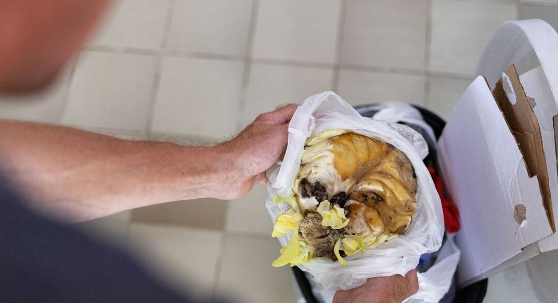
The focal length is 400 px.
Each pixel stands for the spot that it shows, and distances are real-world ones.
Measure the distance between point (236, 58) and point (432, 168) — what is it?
0.60 m

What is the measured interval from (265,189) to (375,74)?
0.43 meters

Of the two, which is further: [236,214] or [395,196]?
[236,214]

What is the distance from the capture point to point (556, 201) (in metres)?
0.42

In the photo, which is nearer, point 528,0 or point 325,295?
point 325,295

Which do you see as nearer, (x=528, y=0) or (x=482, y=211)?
(x=482, y=211)

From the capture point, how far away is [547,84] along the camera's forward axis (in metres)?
0.44

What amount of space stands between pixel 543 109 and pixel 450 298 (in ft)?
1.32

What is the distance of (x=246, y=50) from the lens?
43.2 inches

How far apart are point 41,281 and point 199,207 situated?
793mm

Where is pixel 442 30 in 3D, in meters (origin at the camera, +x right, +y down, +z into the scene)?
(0.45, -0.33, 1.08)

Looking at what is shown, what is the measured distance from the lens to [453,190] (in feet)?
2.28

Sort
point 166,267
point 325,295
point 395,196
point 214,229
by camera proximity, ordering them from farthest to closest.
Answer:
point 214,229
point 325,295
point 395,196
point 166,267

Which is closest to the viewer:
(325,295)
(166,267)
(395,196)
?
(166,267)

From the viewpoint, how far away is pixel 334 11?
1.11 meters

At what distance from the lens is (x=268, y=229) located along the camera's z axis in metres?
0.99

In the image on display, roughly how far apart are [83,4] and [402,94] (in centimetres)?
80

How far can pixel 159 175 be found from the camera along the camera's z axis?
1.88 feet

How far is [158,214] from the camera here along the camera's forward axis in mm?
1008

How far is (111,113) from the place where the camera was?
109 cm

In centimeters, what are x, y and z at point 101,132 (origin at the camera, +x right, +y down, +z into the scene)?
(-48, -5, 107)

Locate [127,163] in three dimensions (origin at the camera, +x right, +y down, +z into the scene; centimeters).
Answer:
(-22, 2, 56)

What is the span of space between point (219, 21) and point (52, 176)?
2.44ft
